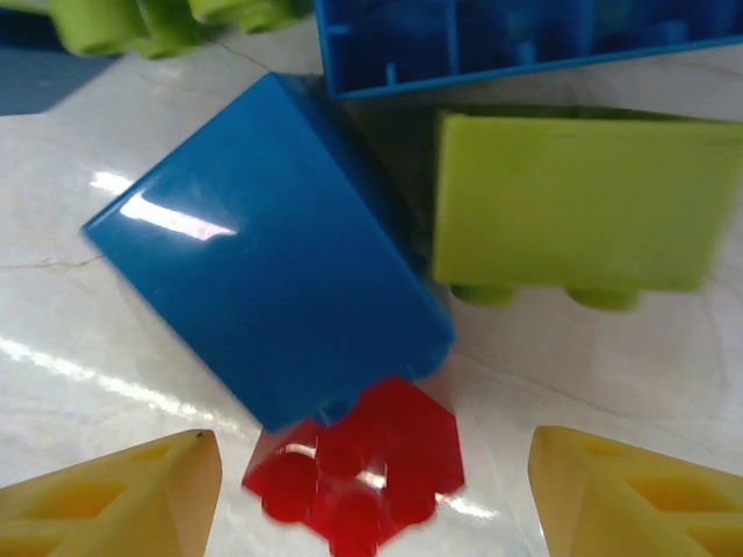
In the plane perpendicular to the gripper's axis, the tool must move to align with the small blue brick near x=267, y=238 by 13 mm left and 53 mm up.
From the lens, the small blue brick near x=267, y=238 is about 54 mm away.
